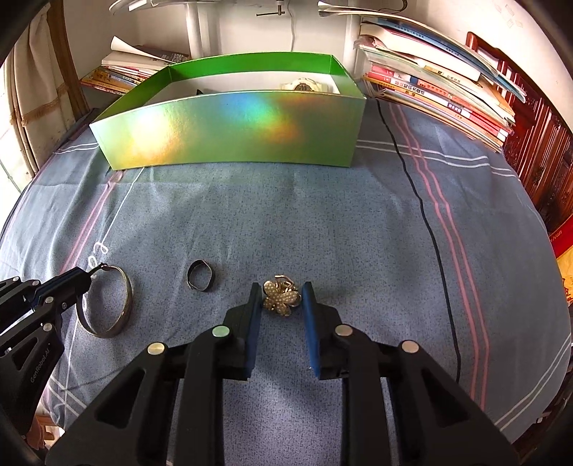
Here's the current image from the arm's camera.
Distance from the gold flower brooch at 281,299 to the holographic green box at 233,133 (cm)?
13.9
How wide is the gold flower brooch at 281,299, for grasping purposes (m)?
0.022
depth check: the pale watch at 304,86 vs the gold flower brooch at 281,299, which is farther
pale watch
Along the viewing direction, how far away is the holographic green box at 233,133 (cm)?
17.0
